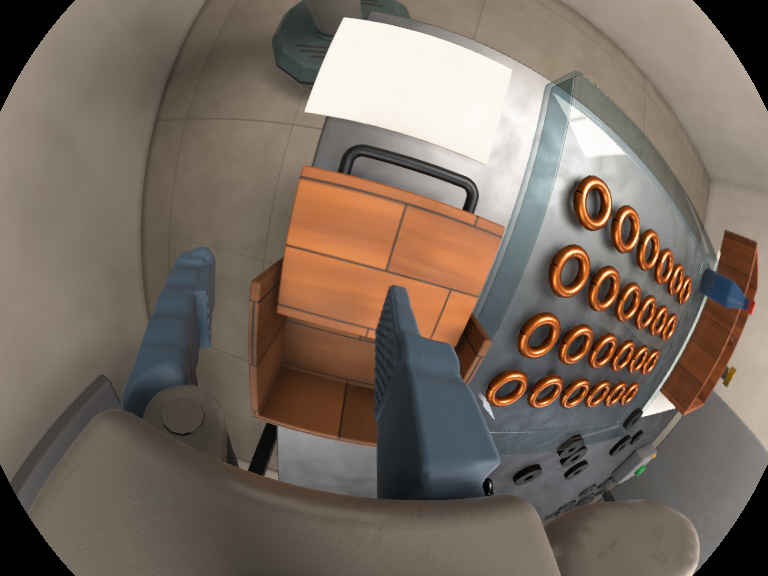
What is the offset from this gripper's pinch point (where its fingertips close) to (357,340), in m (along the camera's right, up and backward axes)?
(-0.027, -0.044, -0.125)

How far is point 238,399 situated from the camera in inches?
53.47

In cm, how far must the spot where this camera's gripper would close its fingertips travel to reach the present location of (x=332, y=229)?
6.9

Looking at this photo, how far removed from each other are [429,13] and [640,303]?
1298mm

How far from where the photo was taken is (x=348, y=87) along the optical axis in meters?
0.182

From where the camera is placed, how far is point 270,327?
204 mm

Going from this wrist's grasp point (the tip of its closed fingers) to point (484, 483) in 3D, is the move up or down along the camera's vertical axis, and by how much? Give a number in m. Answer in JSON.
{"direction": "down", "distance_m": 0.035}

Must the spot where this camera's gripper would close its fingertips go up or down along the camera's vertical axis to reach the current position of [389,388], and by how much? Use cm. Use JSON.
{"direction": "down", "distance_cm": 2.2}

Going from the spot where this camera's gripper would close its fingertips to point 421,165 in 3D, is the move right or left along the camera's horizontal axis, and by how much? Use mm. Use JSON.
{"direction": "right", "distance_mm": 29}

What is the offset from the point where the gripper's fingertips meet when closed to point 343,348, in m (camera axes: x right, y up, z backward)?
(-0.043, -0.055, -0.128)

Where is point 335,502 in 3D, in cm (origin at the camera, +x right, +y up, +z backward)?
(-0.7, -3.0, -2.6)

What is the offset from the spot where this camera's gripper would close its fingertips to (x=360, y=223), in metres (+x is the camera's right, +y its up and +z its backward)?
(-0.015, 0.057, -0.028)

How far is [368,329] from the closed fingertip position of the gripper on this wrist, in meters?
0.063

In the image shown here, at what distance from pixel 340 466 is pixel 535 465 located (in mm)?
448

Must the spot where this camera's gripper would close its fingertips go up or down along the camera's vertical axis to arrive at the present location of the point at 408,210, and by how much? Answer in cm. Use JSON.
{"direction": "up", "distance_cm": 6.5}

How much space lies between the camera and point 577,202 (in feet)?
0.682

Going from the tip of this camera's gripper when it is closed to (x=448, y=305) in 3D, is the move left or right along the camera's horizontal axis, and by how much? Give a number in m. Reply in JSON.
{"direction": "right", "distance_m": 0.052}

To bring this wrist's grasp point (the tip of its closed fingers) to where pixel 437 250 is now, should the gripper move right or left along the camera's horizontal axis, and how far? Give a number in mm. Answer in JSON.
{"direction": "right", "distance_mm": 40}

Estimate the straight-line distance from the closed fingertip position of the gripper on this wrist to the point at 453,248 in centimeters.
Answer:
7.5

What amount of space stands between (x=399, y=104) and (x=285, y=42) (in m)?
0.850
